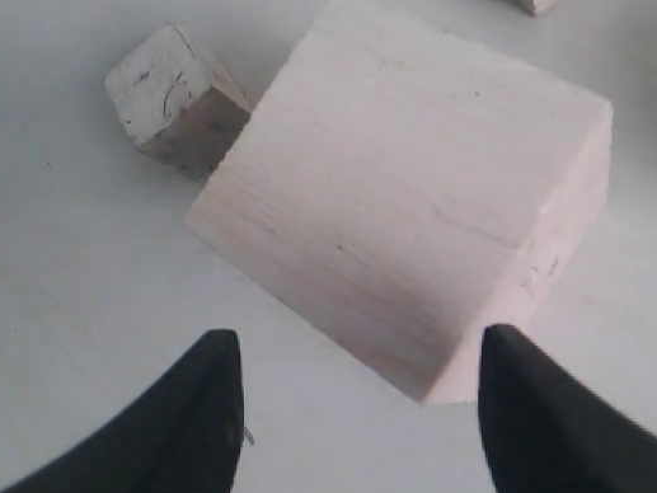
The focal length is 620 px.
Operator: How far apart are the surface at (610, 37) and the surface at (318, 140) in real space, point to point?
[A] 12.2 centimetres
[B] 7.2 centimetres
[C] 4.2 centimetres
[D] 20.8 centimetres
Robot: A
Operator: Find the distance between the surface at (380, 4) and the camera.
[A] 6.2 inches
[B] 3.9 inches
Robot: A
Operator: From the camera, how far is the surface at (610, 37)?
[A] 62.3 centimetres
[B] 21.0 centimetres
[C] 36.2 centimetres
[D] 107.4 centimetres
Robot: B
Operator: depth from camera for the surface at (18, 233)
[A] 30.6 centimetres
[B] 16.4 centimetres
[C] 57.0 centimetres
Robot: A
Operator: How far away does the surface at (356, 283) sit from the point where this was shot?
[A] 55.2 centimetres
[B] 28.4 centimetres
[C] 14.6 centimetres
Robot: C
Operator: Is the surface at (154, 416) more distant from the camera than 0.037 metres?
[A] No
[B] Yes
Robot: B
